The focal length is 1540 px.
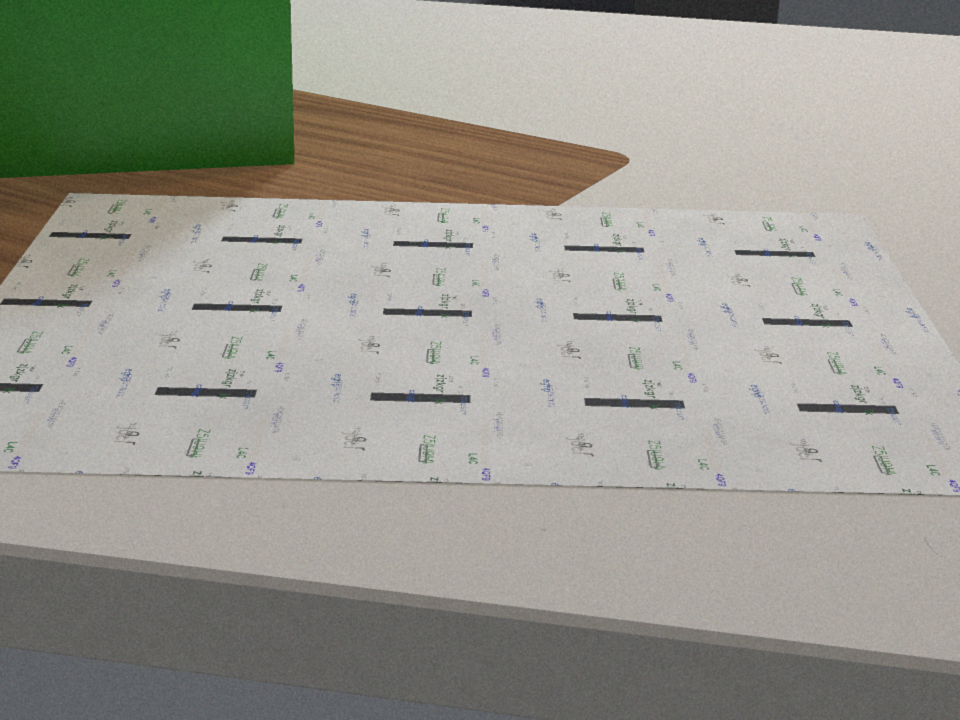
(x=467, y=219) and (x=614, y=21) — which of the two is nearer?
(x=467, y=219)

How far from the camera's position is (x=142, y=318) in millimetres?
474

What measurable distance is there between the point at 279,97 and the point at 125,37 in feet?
0.20

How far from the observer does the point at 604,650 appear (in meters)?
0.34

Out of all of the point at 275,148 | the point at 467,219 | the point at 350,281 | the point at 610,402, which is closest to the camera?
the point at 610,402

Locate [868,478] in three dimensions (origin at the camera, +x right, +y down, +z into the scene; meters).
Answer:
(0.100, 0.030, 0.395)

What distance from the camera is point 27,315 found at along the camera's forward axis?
47.4 centimetres

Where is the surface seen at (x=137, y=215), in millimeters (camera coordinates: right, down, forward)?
(-124, -52, 556)

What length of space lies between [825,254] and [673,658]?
9.50 inches

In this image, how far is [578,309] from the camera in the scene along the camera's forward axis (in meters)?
0.49

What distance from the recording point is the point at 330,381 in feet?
1.44

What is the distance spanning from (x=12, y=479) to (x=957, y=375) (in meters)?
0.27

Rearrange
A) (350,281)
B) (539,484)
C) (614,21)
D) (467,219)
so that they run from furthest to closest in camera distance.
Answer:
(614,21), (467,219), (350,281), (539,484)

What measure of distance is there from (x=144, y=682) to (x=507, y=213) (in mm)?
1262

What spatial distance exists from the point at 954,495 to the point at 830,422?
0.147 ft

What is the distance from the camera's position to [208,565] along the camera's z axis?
13.82 inches

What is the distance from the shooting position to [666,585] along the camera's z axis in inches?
13.73

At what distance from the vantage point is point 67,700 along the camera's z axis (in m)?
1.67

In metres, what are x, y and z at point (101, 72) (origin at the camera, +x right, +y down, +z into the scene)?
(-0.143, -0.109, 0.582)

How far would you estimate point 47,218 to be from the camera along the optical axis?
55.2 cm

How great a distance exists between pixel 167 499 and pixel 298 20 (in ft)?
1.69

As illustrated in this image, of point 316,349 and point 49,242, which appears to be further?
point 49,242

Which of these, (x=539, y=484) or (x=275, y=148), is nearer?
(x=539, y=484)
